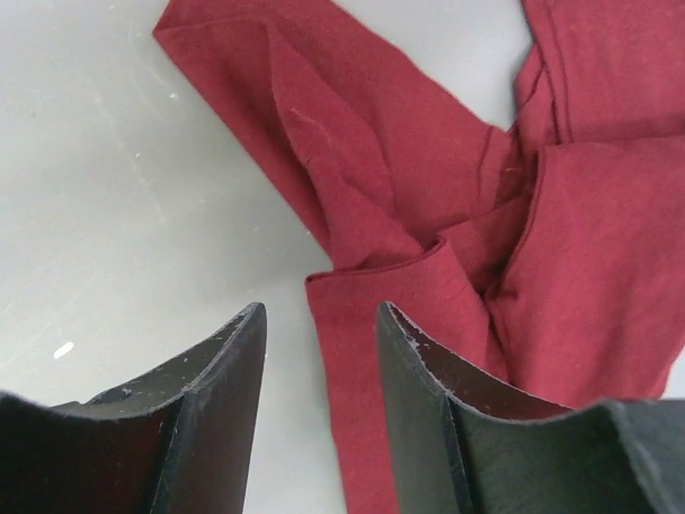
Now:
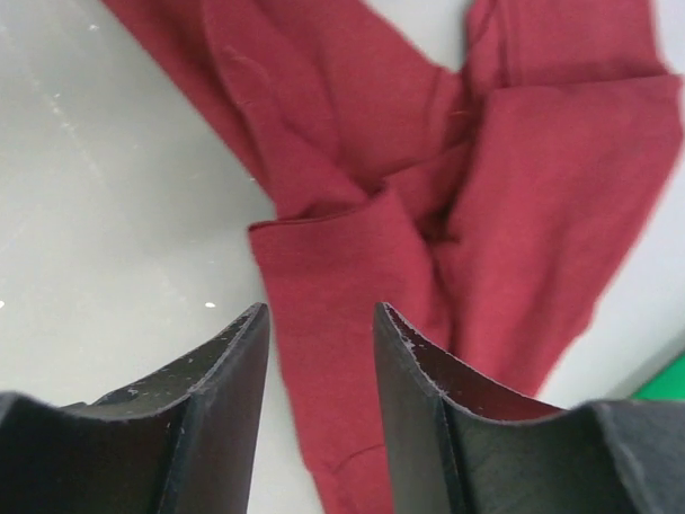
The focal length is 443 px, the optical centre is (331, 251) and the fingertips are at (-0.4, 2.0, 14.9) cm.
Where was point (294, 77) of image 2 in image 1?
[352, 136]
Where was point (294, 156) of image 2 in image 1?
[353, 209]
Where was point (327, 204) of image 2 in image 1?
[383, 256]
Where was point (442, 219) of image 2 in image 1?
[497, 274]
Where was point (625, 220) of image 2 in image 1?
out of view
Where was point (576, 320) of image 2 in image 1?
[649, 385]
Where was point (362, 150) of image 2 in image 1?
[417, 205]
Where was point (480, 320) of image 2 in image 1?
[541, 380]
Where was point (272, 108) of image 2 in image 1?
[332, 164]
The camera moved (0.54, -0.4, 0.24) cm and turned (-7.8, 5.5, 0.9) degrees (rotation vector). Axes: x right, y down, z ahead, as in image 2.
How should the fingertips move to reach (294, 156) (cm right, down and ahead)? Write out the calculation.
Match in image 1: (353, 209)
Lens distortion: small
With the camera's turn undone = (353, 209) rotated by (7.8, -5.5, -0.9) degrees = (309, 147)
Parallax in x = 309 - 294 = 15 px
Pixels from centre = 309 - 331 = -22 px
Depth = (focal length · move right - pixels from centre · move ahead) / parallax = (443 · 0.54 - (-22) · 0.24) / 15 = (239.22 - (-5.28)) / 15 = 244.5 / 15 = 16.3 cm
Right of the camera = (x - centre x) · depth / focal length = (294 - 331) · 16.3 / 443 = -1.4 cm
Down from the camera = (y - centre y) · depth / focal length = (156 - 251) · 16.3 / 443 = -3.5 cm
From the fingertips = (right, down, depth) - fingertips = (-1.4, -3.5, 16.3) - (-0.4, 2.0, 14.9) = (-1.0, -5.5, 1.4) cm
Would the fingertips close on that exact spot? no
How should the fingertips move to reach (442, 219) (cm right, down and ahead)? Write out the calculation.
Match in image 1: (497, 274)
Lens distortion: small
With the camera's turn undone = (497, 274) rotated by (7.8, -5.5, -0.9) degrees = (450, 212)
Parallax in x = 450 - 442 = 8 px, too small to triangulate
Depth ≈ 23.4 cm
Right of the camera = (x - centre x) · depth / focal length = (442 - 331) · 23.4 / 443 = 5.9 cm
Down from the camera = (y - centre y) · depth / focal length = (219 - 251) · 23.4 / 443 = -1.7 cm
From the fingertips = (right, down, depth) - fingertips = (5.9, -1.7, 23.4) - (-0.4, 2.0, 14.9) = (6.3, -3.7, 8.5) cm
Would the fingertips close on that exact spot? no
